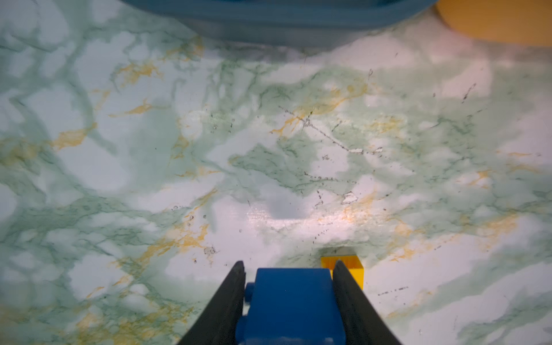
What is the distance between the camera and the surface at [356, 144] in millimeters?
147 millimetres
What is the distance between the camera and the surface at [468, 243] in millimeters?
167 millimetres
What is the distance between the camera and the surface at [142, 211] in millimeters?
153 millimetres
